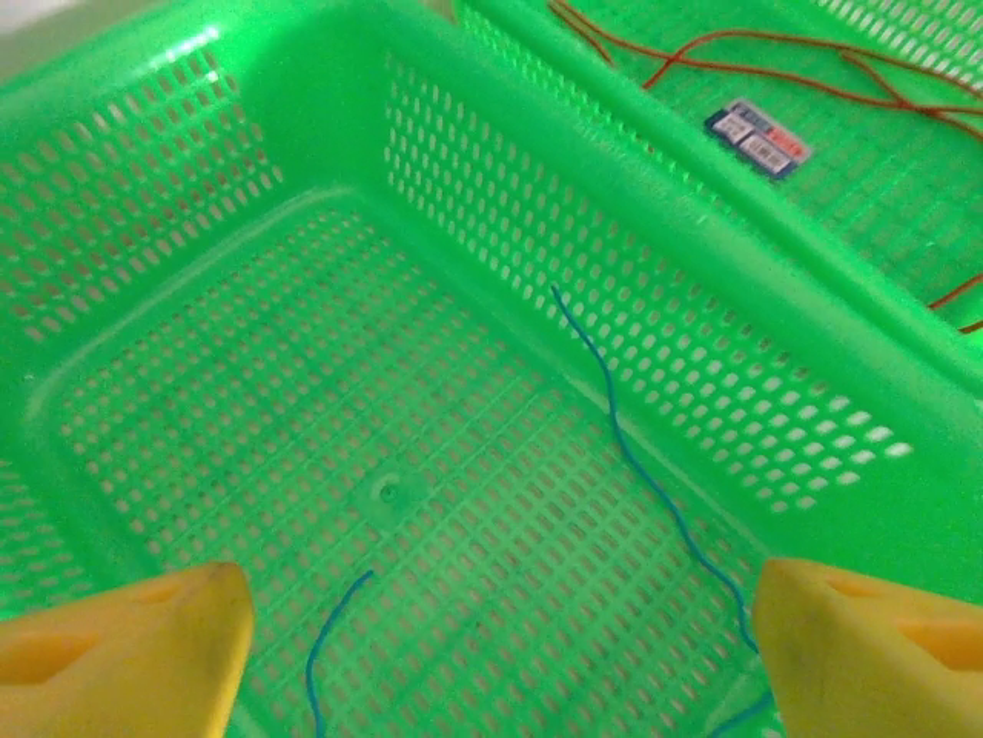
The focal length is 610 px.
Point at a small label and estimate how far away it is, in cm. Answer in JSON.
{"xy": [742, 126], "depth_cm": 33.7}
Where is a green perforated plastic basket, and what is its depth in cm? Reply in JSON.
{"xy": [292, 226], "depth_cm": 30.3}
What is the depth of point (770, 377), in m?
0.206
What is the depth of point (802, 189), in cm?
32.2
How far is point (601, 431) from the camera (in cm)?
26.5
